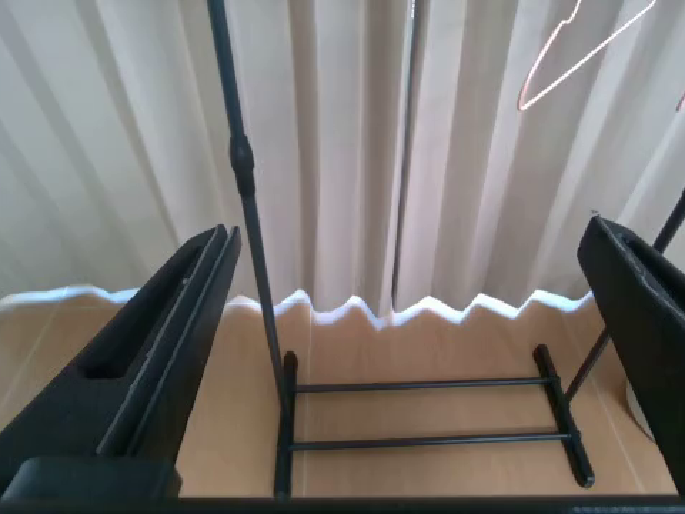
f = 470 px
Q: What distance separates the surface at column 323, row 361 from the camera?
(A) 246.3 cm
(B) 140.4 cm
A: (B) 140.4 cm
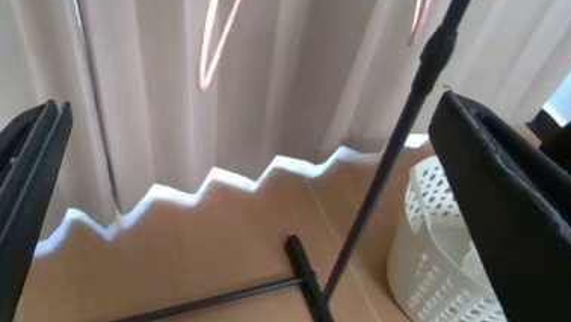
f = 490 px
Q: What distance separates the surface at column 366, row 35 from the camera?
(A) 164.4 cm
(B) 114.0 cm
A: (B) 114.0 cm
